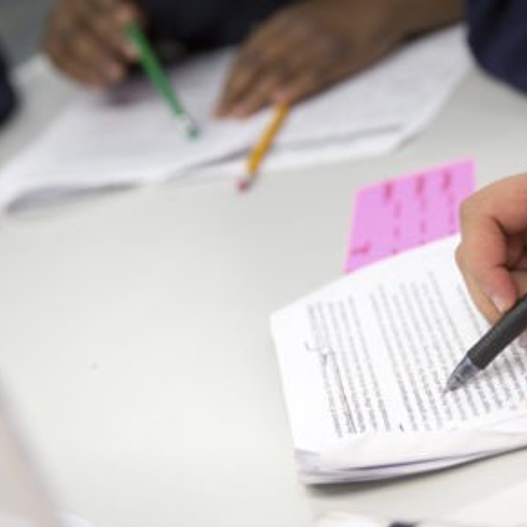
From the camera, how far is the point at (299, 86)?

119.8 cm.

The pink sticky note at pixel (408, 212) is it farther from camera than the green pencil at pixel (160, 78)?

no

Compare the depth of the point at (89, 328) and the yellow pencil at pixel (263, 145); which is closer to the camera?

I'd say the point at (89, 328).

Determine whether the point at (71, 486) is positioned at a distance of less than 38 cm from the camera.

no

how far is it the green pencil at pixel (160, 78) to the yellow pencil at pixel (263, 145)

14.2 cm or so.

